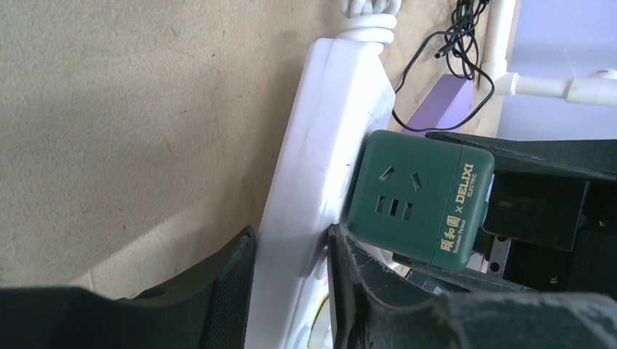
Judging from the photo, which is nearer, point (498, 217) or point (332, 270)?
point (332, 270)

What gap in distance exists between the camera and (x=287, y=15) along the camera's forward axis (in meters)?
0.17

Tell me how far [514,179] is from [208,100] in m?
0.19

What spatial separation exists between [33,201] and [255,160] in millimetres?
100

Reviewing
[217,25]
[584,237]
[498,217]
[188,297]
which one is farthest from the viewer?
[498,217]

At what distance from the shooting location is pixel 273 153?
19.4 cm

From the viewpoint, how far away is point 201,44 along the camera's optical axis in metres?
0.14

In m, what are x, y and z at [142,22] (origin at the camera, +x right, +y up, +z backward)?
(-0.067, 0.061, -0.122)

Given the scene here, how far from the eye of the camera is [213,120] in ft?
0.51

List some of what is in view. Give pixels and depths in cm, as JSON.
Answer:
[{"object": "socket", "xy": [320, 145], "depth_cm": 13.5}, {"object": "tabletop", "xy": [131, 109], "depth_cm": 12.7}]

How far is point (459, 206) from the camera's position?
13.5 centimetres

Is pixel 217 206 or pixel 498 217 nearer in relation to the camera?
pixel 217 206

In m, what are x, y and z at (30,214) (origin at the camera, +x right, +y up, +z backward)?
(-0.101, -0.013, -0.110)

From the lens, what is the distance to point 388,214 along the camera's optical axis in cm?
14.4

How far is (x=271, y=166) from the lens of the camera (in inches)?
7.66

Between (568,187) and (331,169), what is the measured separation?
14.3cm

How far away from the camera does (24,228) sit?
11.0 centimetres

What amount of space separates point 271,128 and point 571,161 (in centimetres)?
15.6
